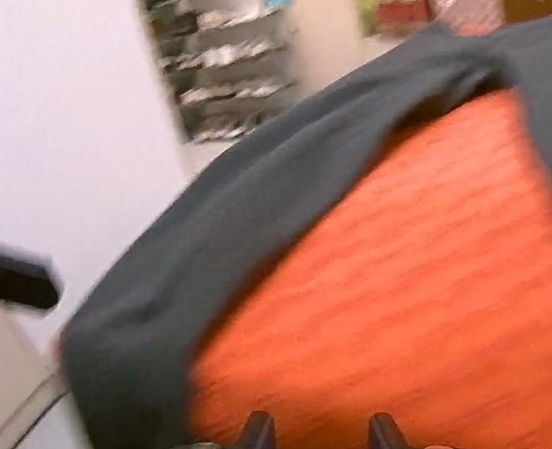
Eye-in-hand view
Input: Along the optical axis, what's the offset from the spot at (x=467, y=245) to the spot at (x=60, y=84)? Give it in centimeters.
Output: 125.5 centimetres
Input: Is the spot at (x=275, y=87) located more distant from the camera compared to the spot at (x=340, y=138)?
Output: Yes
Input: Camera distance of the spot at (x=445, y=376)? Give it in centimeters.
Output: 22.9 centimetres
Input: In terms of depth, which comes first from the camera: the spot at (x=330, y=16) or the spot at (x=362, y=441)?
Output: The spot at (x=362, y=441)
Input: The spot at (x=445, y=376) is how far from the spot at (x=362, y=441)? Give it in centimeters.
Output: 4.9 centimetres
Input: Estimate how far the spot at (x=330, y=16) lies from the spot at (x=275, y=87) in the physical scene. Give it in centimeters.
Output: 52.6 centimetres
Input: Report the point-to-point distance between the spot at (x=60, y=84) and the spot at (x=467, y=245). Give it in centimeters.
Output: 155.9 centimetres
